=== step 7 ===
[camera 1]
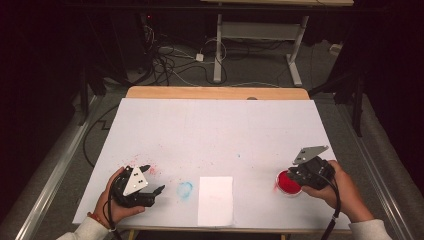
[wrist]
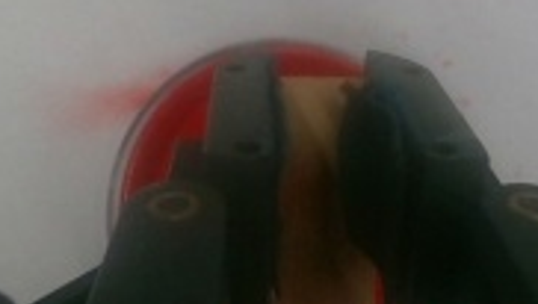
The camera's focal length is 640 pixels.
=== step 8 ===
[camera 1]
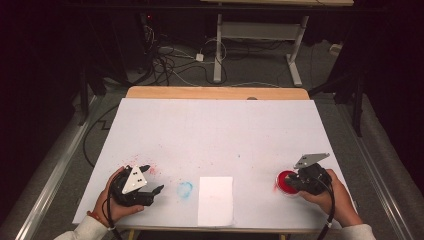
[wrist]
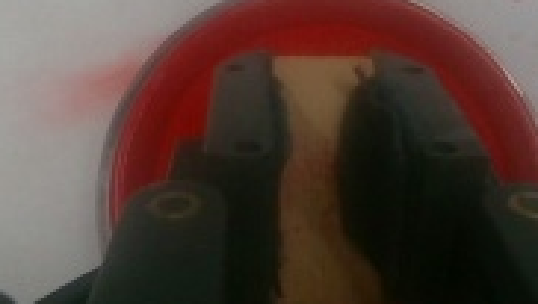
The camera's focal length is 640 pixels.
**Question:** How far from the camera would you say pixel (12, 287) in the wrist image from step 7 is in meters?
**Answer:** 0.148

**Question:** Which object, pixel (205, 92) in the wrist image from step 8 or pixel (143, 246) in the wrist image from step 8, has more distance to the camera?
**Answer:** pixel (205, 92) in the wrist image from step 8

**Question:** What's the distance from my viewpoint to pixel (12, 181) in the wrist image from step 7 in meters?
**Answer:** 0.151

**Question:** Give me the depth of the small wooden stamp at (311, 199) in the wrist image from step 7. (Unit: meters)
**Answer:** 0.098

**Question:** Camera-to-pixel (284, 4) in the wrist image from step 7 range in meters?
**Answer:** 0.167

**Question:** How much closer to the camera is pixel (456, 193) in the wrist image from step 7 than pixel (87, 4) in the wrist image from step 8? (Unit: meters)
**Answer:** 0.051

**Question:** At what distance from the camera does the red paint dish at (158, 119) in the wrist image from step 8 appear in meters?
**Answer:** 0.112

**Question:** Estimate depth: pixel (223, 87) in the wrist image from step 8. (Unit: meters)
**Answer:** 0.095

